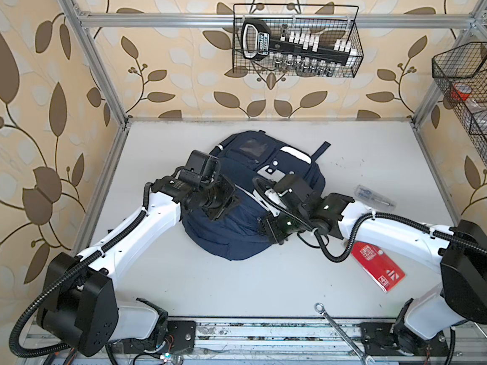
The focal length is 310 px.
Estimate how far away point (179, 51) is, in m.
1.037
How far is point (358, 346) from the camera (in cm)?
74.0
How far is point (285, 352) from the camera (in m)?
0.744
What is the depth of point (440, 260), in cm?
45.2
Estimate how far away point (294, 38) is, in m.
0.849
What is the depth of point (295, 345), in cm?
74.4
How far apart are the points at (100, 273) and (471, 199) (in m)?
1.055
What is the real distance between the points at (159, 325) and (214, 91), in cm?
78.3
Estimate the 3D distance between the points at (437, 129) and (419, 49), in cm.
32.8
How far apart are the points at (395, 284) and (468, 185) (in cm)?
42.6
